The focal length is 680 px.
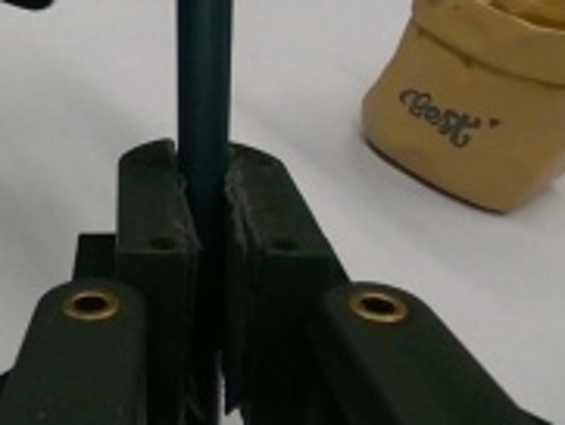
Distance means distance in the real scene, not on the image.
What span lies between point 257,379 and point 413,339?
0.020 m

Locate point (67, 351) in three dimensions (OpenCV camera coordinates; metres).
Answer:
(-0.020, 0.013, 0.061)

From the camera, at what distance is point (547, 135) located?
0.882ft

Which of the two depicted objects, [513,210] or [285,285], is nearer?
[285,285]

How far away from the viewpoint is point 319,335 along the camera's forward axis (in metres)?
0.073

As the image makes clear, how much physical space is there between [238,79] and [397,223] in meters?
0.117

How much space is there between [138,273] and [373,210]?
20.7cm

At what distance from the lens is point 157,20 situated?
0.379 meters

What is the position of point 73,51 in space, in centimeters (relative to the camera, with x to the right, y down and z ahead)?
(-10.6, -8.2, 33.1)

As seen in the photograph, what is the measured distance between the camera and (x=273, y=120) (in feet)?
1.038

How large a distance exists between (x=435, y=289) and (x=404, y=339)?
0.594 ft

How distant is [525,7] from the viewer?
11.79 inches

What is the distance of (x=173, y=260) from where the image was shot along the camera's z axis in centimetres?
7.5

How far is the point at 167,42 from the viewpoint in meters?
0.359

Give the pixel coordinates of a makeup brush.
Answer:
(201, 35)

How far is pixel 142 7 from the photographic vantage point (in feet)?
1.282

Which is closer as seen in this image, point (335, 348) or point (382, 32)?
point (335, 348)

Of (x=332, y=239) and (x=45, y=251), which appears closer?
(x=45, y=251)
